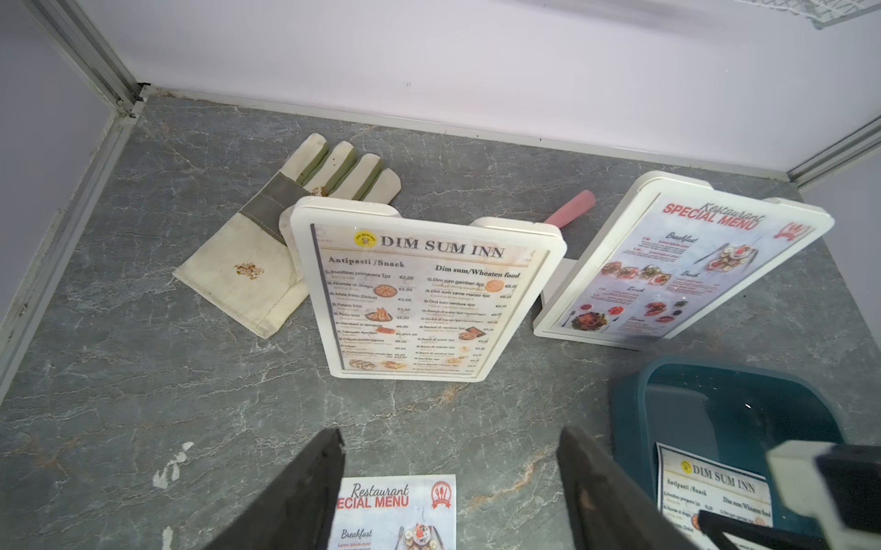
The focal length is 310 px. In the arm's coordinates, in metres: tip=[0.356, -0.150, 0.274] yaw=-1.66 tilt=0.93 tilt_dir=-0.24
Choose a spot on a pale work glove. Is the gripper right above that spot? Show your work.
Pale work glove: pixel (267, 248)
Where the gripper would land: (397, 433)
Offset right in the image: about -0.164 m
Offset up in the image: about 0.187 m
Image right, in the arm's axes = (cos(yaw), sin(yaw)) = (cos(-1.66), sin(-1.66)) = (-0.089, -0.996)
Image up, in the arm's axes = (-sin(yaw), cos(yaw)) = (0.996, -0.089)
Move = offset right * image right + offset up * image up = -0.164 * (-0.089, -0.996) + 0.187 * (0.996, -0.089) = (0.201, 0.147) m
Target = tip + move = (0.356, -0.150) + (0.201, 0.147) = (0.557, -0.003) m
Length of the move = sqrt(0.201^2 + 0.147^2) = 0.249 m
Lined up (within 0.02 m)? 0.249 >= 0.02, so no
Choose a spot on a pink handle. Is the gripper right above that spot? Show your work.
Pink handle: pixel (570, 207)
Where the gripper would land: (397, 433)
Offset right in the image: about 0.230 m
Offset up in the image: about 0.272 m
Image right, in the arm's axes = (cos(yaw), sin(yaw)) = (cos(-1.66), sin(-1.66)) = (-0.089, -0.996)
Image up, in the arm's axes = (-sin(yaw), cos(yaw)) = (0.996, -0.089)
Move = offset right * image right + offset up * image up = 0.230 * (-0.089, -0.996) + 0.272 * (0.996, -0.089) = (0.250, -0.253) m
Target = tip + move = (0.356, -0.150) + (0.250, -0.253) = (0.606, -0.403) m
Length of the move = sqrt(0.250^2 + (-0.253)^2) = 0.356 m
Lined up (within 0.02 m)? 0.356 >= 0.02, so no
